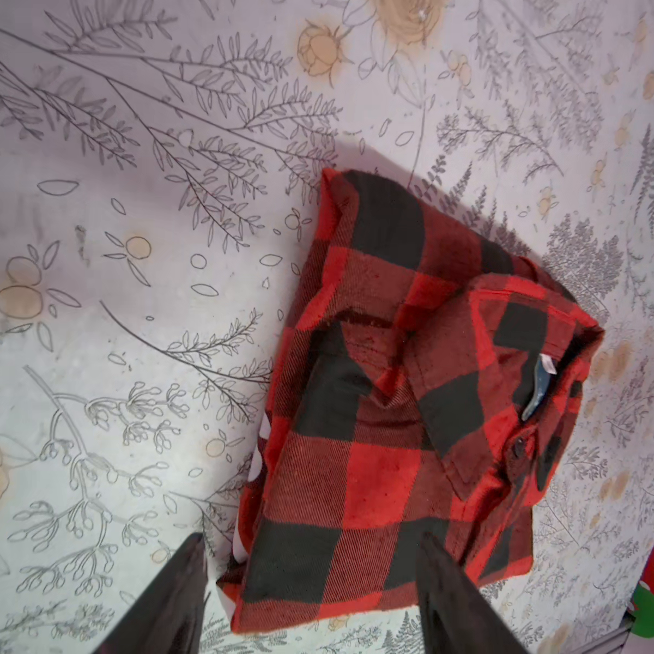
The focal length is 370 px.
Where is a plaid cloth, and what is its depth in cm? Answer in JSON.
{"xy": [399, 450], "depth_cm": 18.0}
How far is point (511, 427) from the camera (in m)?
0.202
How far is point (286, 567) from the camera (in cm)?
15.8
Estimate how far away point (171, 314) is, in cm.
15.0
